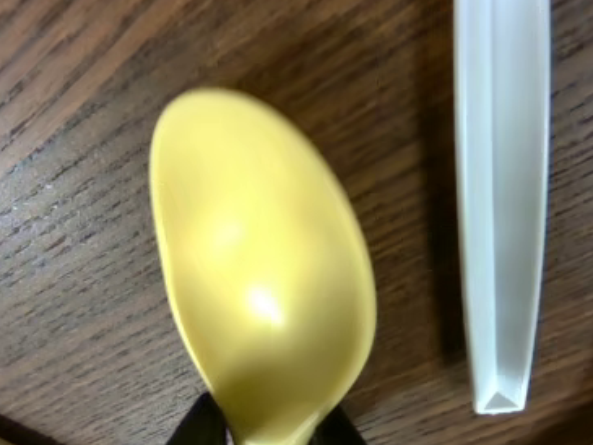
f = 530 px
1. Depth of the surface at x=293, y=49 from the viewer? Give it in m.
0.071m
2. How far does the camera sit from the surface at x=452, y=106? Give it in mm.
73mm
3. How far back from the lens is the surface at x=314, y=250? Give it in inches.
3.1in
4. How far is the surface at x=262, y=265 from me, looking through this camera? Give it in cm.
8.0cm
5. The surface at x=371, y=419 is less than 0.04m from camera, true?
No
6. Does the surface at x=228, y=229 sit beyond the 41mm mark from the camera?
Yes
